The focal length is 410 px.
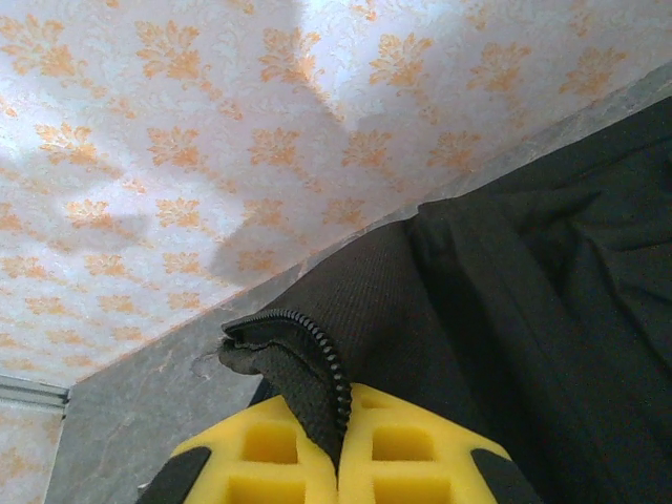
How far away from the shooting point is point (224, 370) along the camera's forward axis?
0.543 metres

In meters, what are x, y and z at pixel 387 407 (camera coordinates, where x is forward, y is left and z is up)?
(0.077, -0.009, -0.030)

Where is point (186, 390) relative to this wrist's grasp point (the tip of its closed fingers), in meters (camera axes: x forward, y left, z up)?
(0.476, 0.215, -0.162)

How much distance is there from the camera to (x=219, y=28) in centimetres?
31.3

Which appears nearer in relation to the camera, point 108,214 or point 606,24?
point 606,24

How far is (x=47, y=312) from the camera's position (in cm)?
58.6

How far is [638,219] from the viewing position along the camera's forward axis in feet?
0.984

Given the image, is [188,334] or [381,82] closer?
[381,82]

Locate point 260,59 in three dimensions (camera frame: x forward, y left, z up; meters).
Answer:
(0.335, 0.065, 0.155)

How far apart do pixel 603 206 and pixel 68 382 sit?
0.910 meters

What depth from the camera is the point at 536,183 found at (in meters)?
0.348

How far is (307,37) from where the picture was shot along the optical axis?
326mm

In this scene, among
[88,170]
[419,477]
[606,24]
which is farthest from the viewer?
[88,170]

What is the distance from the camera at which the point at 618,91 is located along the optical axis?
399 mm

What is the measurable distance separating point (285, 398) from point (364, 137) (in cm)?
36.4

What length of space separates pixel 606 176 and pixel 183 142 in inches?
14.55

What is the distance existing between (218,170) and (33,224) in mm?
222

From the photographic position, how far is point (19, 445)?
730mm

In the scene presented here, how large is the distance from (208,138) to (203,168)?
3.9 cm

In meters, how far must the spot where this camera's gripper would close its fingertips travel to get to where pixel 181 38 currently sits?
0.321

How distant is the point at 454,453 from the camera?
0.205 feet

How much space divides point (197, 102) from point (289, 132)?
86mm

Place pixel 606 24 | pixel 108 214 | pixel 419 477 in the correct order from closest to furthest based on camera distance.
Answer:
pixel 419 477, pixel 606 24, pixel 108 214

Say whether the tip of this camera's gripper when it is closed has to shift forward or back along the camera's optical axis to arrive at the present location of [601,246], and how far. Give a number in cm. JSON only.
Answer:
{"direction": "forward", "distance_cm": 21.0}

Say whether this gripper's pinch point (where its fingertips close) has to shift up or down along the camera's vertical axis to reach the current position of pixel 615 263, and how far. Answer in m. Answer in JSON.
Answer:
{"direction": "up", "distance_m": 0.025}

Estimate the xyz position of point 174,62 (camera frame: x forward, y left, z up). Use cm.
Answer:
(32.8, 13.3, 15.0)

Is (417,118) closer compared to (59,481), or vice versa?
(417,118)
